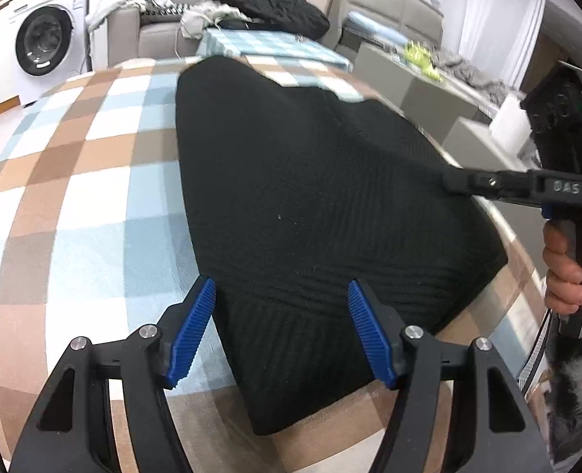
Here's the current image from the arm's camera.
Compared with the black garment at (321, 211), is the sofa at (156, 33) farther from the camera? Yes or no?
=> Yes
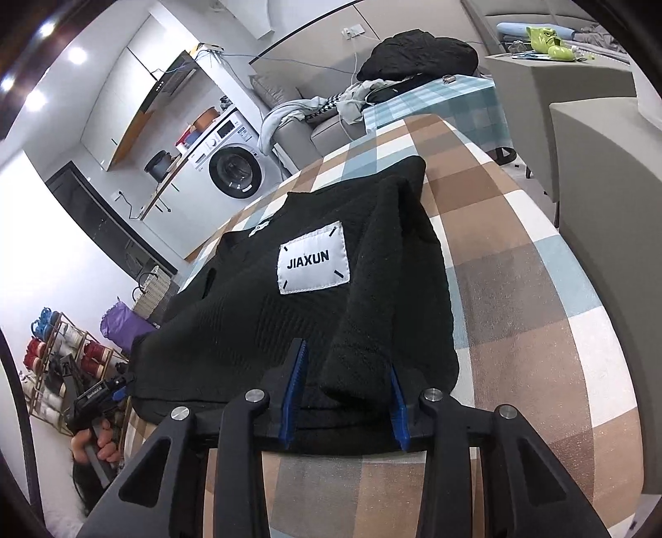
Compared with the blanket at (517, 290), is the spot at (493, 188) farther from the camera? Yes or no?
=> Yes
